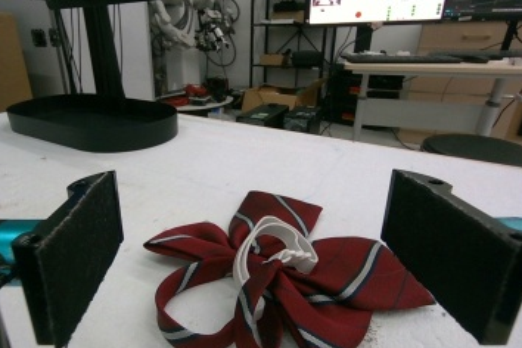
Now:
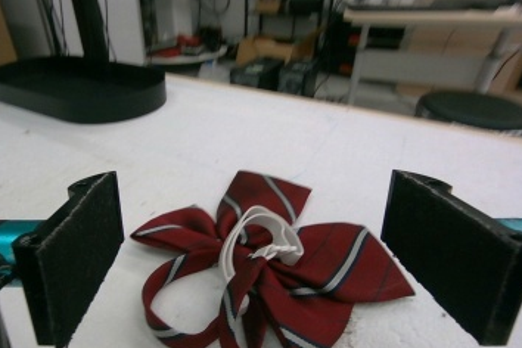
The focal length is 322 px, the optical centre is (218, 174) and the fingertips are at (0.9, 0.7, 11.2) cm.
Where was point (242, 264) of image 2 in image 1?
[256, 269]
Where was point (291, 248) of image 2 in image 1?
[305, 254]
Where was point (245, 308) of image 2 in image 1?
[260, 312]
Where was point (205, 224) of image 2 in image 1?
[218, 236]
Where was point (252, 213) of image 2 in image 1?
[265, 222]
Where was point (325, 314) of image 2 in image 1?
[343, 321]
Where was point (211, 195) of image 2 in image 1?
[223, 213]
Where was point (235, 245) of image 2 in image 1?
[249, 252]
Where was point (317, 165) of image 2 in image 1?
[327, 189]
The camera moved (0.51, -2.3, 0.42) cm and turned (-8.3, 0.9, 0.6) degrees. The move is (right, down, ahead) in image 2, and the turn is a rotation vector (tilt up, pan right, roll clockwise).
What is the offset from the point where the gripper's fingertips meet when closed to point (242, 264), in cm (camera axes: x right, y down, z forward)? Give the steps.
Same point in image 1: (256, 269)
Lens distortion: small
Without the rotation = (256, 269) rotated by (8.3, -0.9, -0.6) degrees = (250, 220)
Disparity in y = 220 - 264 = -44 px
Pixels from centre = 220 - 174 = 46 px
Depth = (focal length * move down - pixels from centre * move ahead) / disparity = (322 * (-2.3) - 46 * 0.42) / (-44) = (-740.6 - 19.32) / (-44) = -759.92 / (-44) = 17.3 cm
Right of the camera = (x - centre x) * depth / focal length = (242 - 218) * 17.3 / 322 = 1.3 cm
Down from the camera = (y - centre y) * depth / focal length = (264 - 174) * 17.3 / 322 = 4.8 cm
Offset = (right, down, depth) - fingertips = (1.3, 4.8, 17.3) - (0.9, 0.7, 11.2) = (0.4, 4.1, 6.1) cm
Between the fingers? no
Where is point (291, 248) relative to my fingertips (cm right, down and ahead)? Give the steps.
Same point in image 1: (305, 254)
Lens distortion: small
Without the rotation = (305, 254) rotated by (8.3, -0.9, -0.6) degrees = (298, 205)
Disparity in y = 205 - 248 = -43 px
Pixels from centre = 205 - 174 = 31 px
Depth = (focal length * move down - pixels from centre * move ahead) / disparity = (322 * (-2.3) - 31 * 0.42) / (-43) = (-740.6 - 13.02) / (-43) = -753.62 / (-43) = 17.5 cm
Right of the camera = (x - centre x) * depth / focal length = (291 - 218) * 17.5 / 322 = 4.0 cm
Down from the camera = (y - centre y) * depth / focal length = (248 - 174) * 17.5 / 322 = 4.0 cm
Offset = (right, down, depth) - fingertips = (4.0, 4.0, 17.5) - (0.9, 0.7, 11.2) = (3.1, 3.3, 6.3) cm
Between the fingers? no
